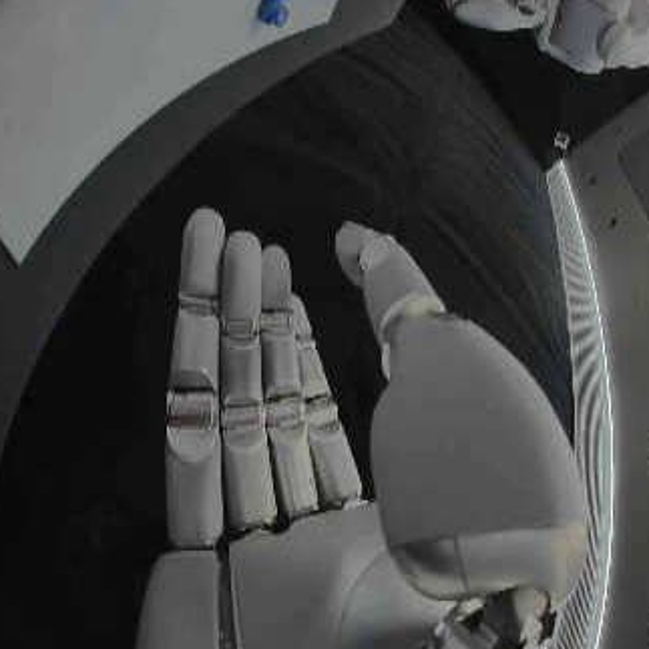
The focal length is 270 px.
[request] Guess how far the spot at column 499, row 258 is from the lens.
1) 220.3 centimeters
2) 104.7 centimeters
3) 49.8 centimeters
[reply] 2) 104.7 centimeters
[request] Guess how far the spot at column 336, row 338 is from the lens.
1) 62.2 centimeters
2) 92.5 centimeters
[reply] 1) 62.2 centimeters
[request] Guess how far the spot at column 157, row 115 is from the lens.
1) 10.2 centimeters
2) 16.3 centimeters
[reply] 2) 16.3 centimeters
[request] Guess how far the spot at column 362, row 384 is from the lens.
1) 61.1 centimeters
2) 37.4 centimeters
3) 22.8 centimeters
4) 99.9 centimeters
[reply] 1) 61.1 centimeters
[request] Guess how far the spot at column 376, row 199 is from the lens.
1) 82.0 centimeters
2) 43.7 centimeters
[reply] 1) 82.0 centimeters
